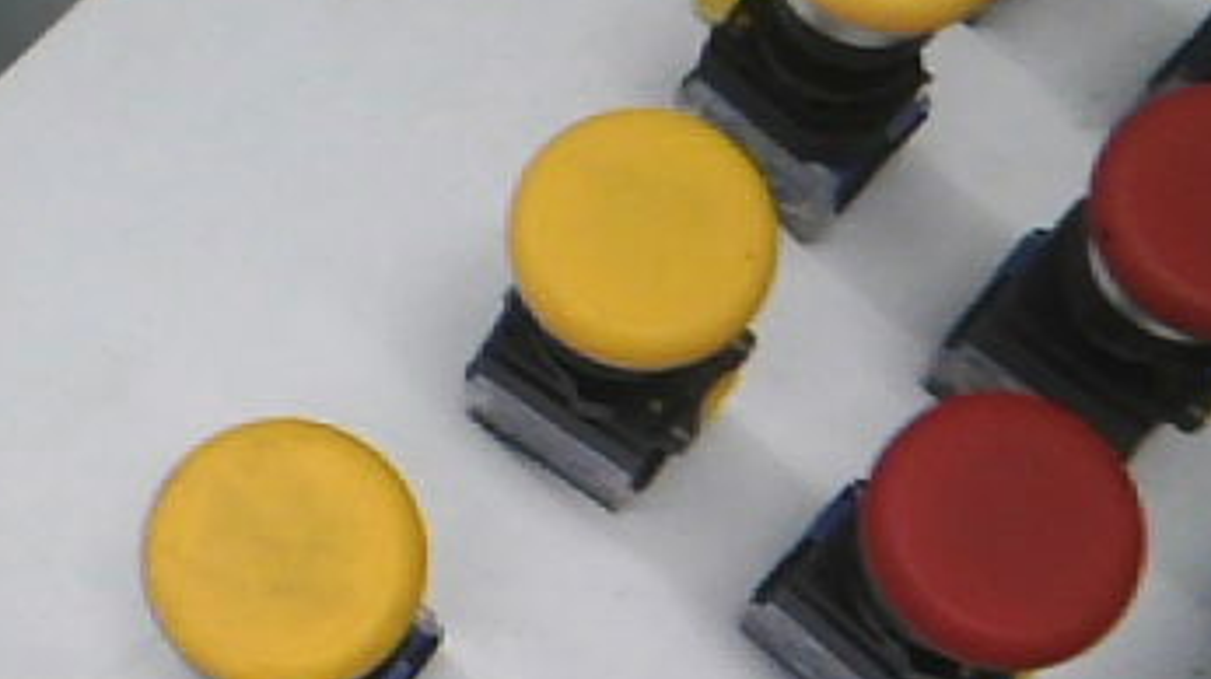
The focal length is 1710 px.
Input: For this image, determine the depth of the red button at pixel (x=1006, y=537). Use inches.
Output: 9.1
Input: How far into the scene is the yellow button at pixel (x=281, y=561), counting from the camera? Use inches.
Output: 9.0
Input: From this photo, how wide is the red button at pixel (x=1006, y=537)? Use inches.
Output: 1.5
